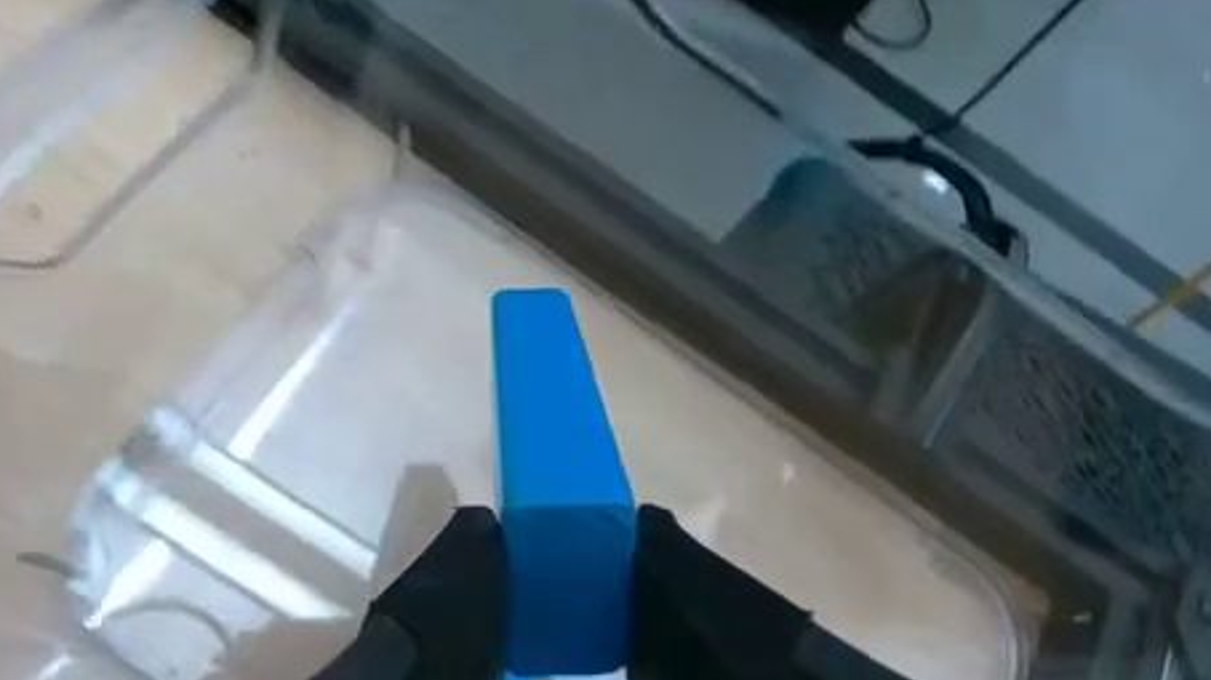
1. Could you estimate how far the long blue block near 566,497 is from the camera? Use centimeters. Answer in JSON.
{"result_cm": 9}
